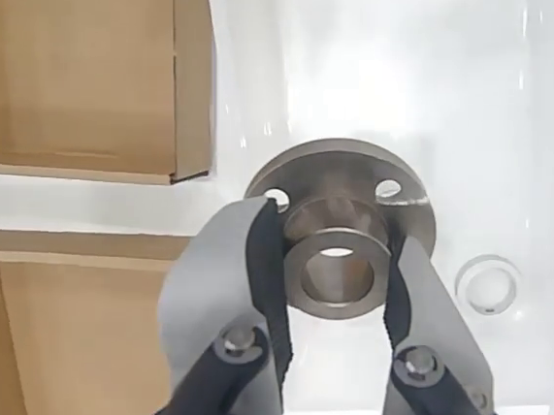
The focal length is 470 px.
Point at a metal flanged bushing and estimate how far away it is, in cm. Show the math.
Position in the image: (341, 196)
Opposite edges: (284, 248), (425, 193)
Apparent size = √((425 - 284)² + (248 - 193)²) = 151 px
Real size ≈ 4.5 cm
Depth = focal length · real size / apparent size = 470 · 4.5 / 151 = 14.0 cm
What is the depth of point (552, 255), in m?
0.343
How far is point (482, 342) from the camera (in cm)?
36.7
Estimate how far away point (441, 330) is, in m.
0.101
